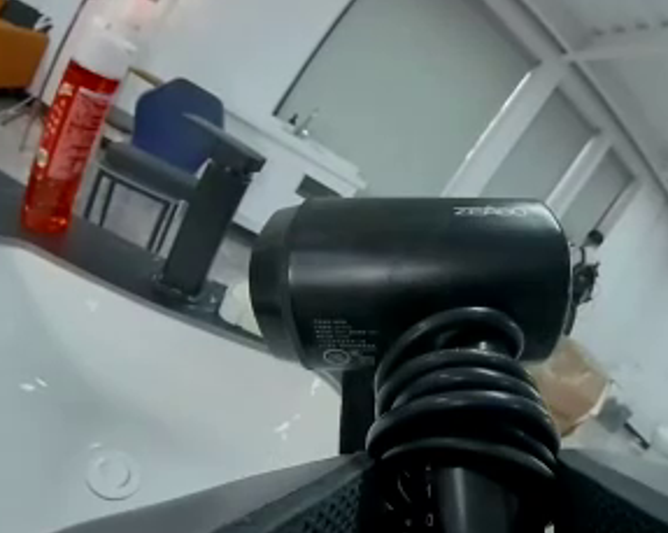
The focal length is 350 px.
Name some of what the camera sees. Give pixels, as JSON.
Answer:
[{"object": "red bottle", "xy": [73, 143]}, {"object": "cord", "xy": [462, 455]}, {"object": "hair dryer", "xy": [417, 285]}]

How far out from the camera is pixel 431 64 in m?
2.682

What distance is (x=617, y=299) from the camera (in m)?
3.443

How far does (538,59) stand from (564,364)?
2749 millimetres

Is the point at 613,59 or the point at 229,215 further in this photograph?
the point at 613,59

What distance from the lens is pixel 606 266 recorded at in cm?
326.4

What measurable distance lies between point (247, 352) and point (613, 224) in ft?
13.809

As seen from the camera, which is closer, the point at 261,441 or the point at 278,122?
the point at 261,441

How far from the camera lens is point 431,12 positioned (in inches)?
99.15

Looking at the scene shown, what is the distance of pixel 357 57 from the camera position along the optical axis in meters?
2.653

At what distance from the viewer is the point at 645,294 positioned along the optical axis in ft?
11.397

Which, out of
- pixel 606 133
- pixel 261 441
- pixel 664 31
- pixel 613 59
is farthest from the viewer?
pixel 606 133

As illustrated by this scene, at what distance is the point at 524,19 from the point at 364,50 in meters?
1.440

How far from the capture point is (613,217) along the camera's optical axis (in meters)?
3.152

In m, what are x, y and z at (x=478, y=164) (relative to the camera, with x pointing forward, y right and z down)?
(2.935, 1.250, -0.952)

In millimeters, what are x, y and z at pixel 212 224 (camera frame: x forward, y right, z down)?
(386, -128, -43)

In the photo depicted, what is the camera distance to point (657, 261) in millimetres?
3301

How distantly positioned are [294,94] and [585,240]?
10.124 feet
